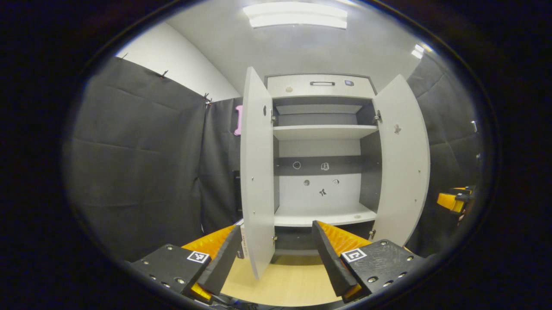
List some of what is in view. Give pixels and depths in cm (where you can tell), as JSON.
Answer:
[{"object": "light wooden floor", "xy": [284, 284]}, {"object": "shoe cabinet", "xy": [321, 86], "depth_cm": 57.5}]

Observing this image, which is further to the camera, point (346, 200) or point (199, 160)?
point (199, 160)

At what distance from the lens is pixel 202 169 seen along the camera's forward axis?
101.7 cm

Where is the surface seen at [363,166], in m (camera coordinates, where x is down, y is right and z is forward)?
(0.072, 0.539, 0.720)

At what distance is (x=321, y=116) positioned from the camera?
0.809 m

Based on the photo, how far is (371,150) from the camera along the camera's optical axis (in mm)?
629

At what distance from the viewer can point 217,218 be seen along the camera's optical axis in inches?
36.82

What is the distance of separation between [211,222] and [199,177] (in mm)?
447

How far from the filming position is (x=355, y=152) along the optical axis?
79.7 centimetres

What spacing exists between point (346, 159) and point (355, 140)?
170 millimetres

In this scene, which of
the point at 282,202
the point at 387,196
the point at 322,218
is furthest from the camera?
the point at 282,202

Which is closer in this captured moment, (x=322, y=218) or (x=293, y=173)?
(x=322, y=218)

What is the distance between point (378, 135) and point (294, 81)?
1.735ft

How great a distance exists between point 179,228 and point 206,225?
0.294m

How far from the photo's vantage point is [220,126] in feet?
3.589

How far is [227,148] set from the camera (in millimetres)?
1039

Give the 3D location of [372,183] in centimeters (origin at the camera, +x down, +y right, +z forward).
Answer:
(16.7, 52.6, 60.0)

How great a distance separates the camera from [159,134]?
84.5 centimetres
